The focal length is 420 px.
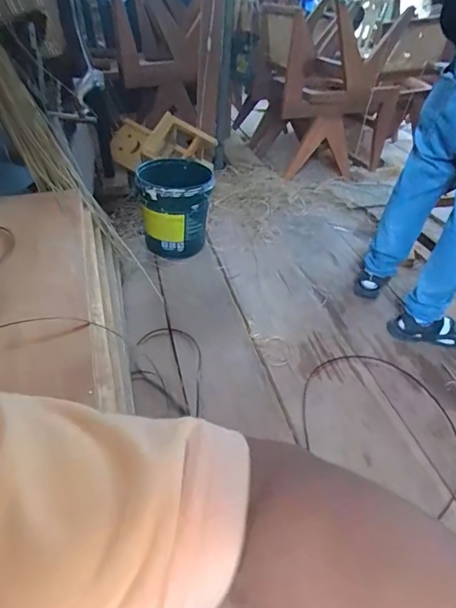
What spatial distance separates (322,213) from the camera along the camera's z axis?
6.808 feet

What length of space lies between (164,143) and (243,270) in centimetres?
105.7

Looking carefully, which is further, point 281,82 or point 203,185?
point 281,82

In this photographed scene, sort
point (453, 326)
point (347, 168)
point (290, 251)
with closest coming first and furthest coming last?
point (453, 326)
point (290, 251)
point (347, 168)

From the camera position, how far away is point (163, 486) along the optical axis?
0.465 feet

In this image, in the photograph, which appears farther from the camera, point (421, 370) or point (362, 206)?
point (362, 206)

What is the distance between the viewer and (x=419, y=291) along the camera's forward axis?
4.338ft

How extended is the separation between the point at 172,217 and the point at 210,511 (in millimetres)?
1518

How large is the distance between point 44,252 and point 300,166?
1.686 metres

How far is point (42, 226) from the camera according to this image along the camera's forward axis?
139.6cm

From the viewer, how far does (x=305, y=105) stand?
7.225 feet

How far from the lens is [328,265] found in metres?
1.768

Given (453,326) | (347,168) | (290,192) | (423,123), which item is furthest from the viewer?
(347,168)

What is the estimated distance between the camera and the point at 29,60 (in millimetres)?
1519

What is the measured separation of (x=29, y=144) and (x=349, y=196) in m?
1.551

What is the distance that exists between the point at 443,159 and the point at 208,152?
4.479 ft

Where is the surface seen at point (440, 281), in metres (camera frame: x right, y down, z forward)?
(0.661, -0.071, 1.297)

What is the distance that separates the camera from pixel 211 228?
74.16 inches

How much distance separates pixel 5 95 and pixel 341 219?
148.8cm

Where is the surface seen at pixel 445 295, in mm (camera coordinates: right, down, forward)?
(687, -27, 1316)

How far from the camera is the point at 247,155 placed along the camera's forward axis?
2.610 meters

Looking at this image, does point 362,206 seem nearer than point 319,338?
No

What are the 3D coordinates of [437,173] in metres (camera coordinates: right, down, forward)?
(0.647, -0.403, 1.289)
